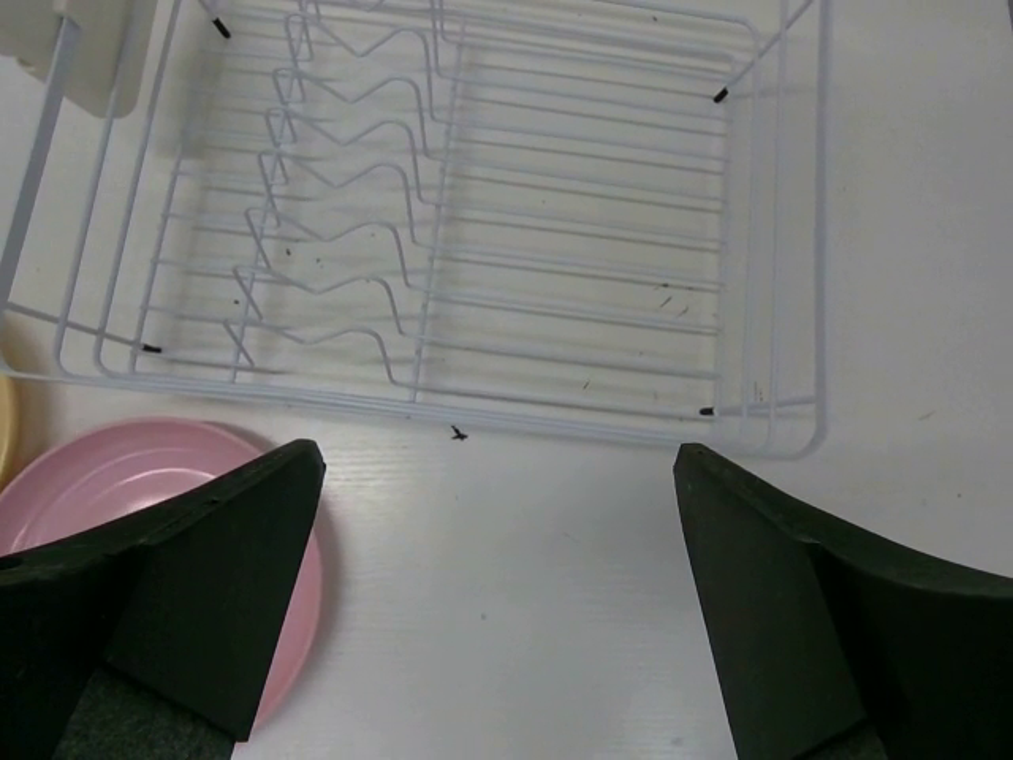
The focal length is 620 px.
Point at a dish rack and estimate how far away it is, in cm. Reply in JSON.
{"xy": [540, 217], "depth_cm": 42.7}
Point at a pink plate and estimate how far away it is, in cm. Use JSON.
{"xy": [121, 467], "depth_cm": 37.3}
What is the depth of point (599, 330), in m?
0.418
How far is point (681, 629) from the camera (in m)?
0.391
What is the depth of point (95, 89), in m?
0.340
